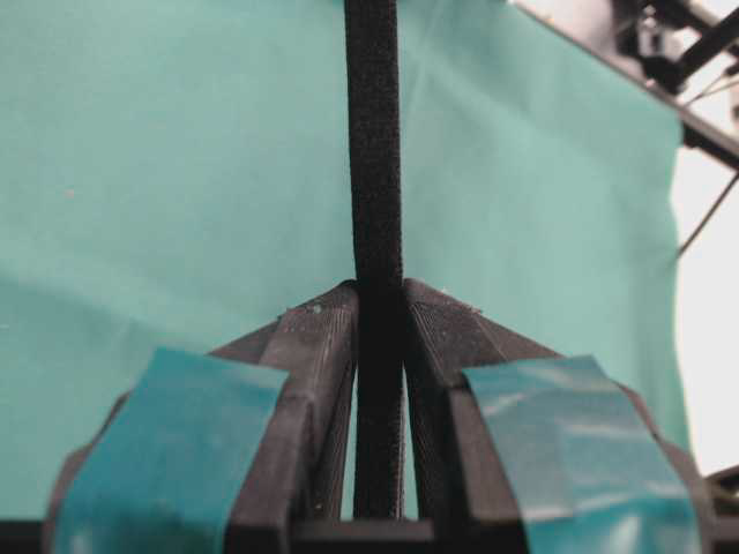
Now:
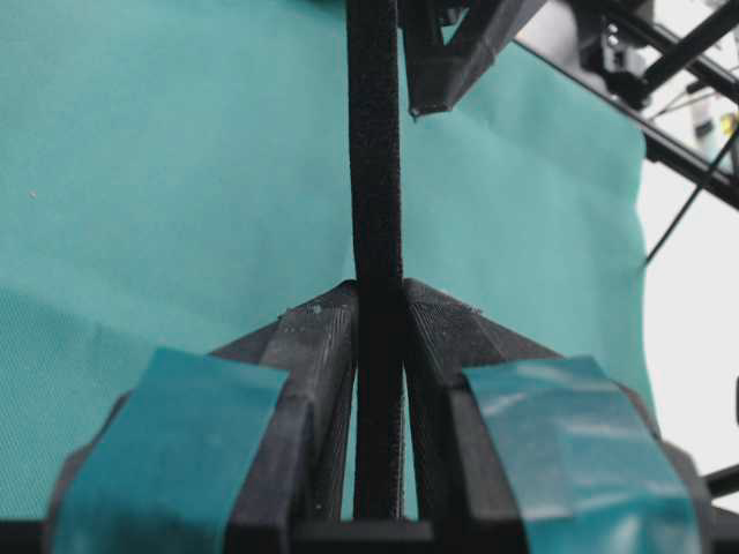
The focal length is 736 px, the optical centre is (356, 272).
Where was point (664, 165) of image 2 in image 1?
[702, 150]
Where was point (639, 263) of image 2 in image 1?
[672, 254]
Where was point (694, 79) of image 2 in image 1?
[733, 61]
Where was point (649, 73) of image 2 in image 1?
[686, 56]
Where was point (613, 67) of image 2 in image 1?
[649, 51]
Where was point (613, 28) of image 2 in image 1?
[650, 10]
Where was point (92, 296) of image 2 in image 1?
[116, 289]
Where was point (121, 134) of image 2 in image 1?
[145, 125]
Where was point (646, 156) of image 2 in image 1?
[682, 142]
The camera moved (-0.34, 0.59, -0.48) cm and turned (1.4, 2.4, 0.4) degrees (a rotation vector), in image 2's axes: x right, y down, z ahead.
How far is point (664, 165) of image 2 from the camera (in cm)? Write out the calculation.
Match in image 1: (702, 150)
Lens distortion: small
Corrected for the turn = (702, 150) rotated by (-1.4, -2.4, -0.4) degrees = (663, 168)
Disparity in y = 168 − 165 = 3 px, too small to triangulate
Estimated depth ≈ 76.3 cm
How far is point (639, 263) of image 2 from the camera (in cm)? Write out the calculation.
Match in image 1: (672, 254)
Lens distortion: small
Corrected for the turn = (672, 254) rotated by (-1.4, -2.4, -0.4) degrees = (636, 270)
Disparity in y = 270 − 263 = 7 px, too small to triangulate
Estimated depth ≈ 63.4 cm
